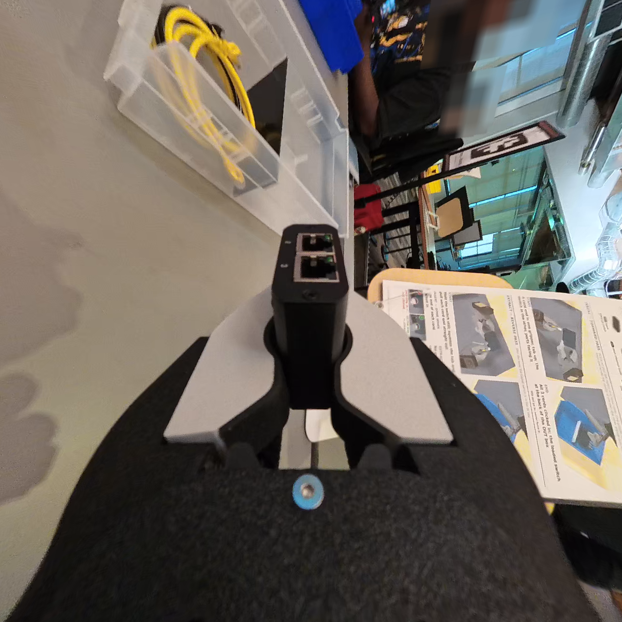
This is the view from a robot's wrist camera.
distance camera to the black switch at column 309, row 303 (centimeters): 7.0
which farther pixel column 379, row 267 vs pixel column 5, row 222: pixel column 379, row 267
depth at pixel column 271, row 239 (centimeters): 40.3
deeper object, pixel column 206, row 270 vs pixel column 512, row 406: pixel column 512, row 406
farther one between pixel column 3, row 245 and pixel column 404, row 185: pixel column 404, row 185
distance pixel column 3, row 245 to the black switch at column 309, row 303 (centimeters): 22.0
